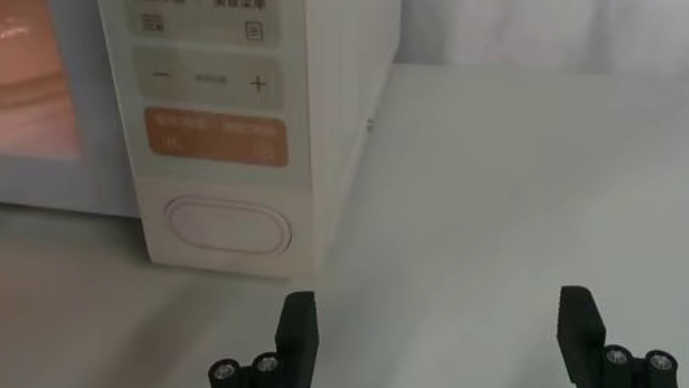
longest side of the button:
0.056 m
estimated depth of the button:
0.268 m
